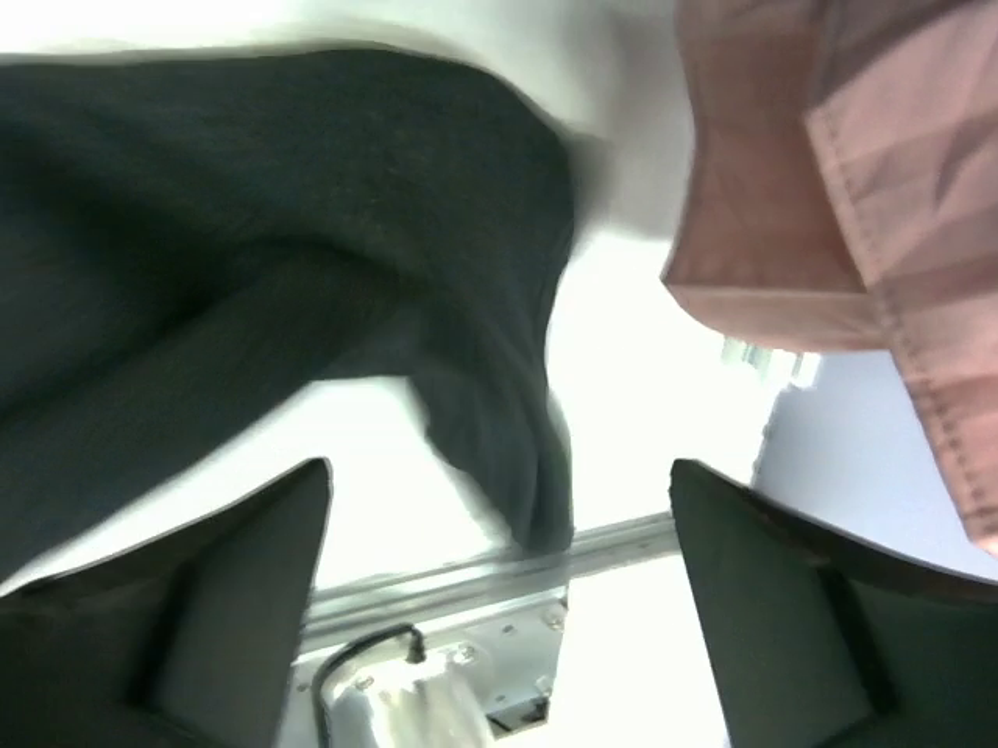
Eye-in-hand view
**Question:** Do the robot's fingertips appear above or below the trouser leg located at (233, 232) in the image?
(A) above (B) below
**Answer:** B

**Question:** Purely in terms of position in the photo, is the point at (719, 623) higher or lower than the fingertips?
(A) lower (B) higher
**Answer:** A

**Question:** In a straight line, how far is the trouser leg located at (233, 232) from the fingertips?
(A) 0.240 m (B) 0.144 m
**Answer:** B

